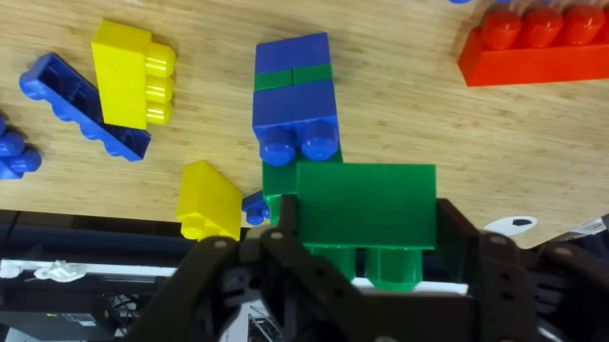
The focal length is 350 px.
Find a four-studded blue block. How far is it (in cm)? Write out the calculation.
Position in the image: (254, 207)
Opposite edges: (249, 195), (261, 223)
Size in pixels = sqrt((261 - 249)^2 + (223 - 195)^2) = 30 px
Actual size ≈ 4.6 cm
Distance = focal length * actual size / size in pixels = 350 * 4.6 / 30 = 53.7 cm
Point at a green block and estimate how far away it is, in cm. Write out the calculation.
Position in the image: (309, 74)
Opposite edges: (293, 76), (331, 70)
Size in pixels = sqrt((331 - 293)^2 + (76 - 70)^2) = 38 px
Actual size ≈ 3.1 cm
Distance = focal length * actual size / size in pixels = 350 * 3.1 / 38 = 28.6 cm
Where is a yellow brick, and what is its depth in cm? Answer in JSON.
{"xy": [134, 61], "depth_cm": 28.2}
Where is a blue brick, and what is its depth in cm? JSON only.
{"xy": [51, 83], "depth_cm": 30.3}
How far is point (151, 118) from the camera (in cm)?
34.1
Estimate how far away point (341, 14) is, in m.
0.289
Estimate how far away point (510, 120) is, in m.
0.409
